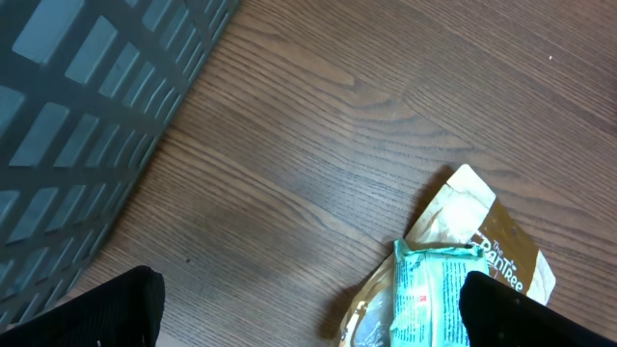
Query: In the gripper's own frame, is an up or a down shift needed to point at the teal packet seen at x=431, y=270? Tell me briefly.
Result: Go down.
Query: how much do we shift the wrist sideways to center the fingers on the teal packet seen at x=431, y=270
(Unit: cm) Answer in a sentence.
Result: The horizontal offset in the image from the tool tip to the teal packet seen at x=431, y=270 is 9.8 cm to the right.
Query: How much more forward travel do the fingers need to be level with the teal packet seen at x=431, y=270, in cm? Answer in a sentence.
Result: Along where the gripper points, the separation between its tips and the teal packet seen at x=431, y=270 is 12.0 cm.
